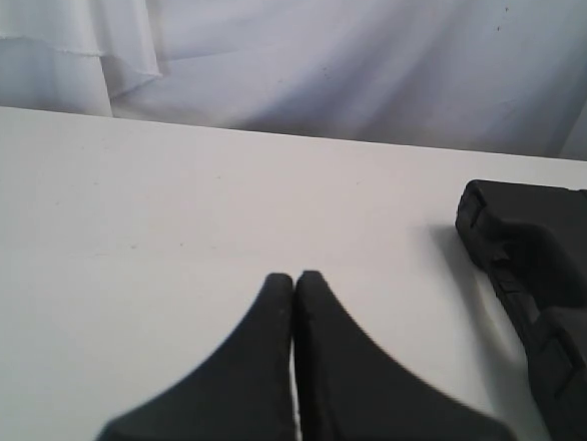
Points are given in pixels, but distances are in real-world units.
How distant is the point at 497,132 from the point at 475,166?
303mm

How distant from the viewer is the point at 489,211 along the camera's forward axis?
435 mm

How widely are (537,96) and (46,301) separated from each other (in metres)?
0.822

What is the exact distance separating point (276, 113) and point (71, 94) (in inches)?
13.26

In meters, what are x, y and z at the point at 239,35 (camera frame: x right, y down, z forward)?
(-0.088, -0.304, 0.799)

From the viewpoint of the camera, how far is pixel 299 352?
0.334 feet

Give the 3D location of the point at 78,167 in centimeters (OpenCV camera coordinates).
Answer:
(-24.6, -6.0, 56.5)

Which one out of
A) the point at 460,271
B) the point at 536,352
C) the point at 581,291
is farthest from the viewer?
the point at 460,271

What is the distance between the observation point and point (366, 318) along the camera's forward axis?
39.4 centimetres

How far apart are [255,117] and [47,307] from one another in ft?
1.812

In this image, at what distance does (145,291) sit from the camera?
40.1 centimetres

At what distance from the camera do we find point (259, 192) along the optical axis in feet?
1.788

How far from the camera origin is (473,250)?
453 mm

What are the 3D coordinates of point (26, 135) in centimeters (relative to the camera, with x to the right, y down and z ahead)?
(-33.9, -10.8, 62.6)

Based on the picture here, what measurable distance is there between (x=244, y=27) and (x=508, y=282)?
1.952 feet

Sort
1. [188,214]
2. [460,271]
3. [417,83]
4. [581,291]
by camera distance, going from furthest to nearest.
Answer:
[417,83] > [188,214] > [460,271] > [581,291]

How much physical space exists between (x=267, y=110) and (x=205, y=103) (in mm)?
111

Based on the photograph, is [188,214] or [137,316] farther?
[188,214]

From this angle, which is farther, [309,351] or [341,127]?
[341,127]

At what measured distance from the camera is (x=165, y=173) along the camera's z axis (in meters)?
0.568

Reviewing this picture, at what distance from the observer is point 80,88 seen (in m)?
0.788

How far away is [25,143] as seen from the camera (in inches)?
23.90

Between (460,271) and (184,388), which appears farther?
(460,271)
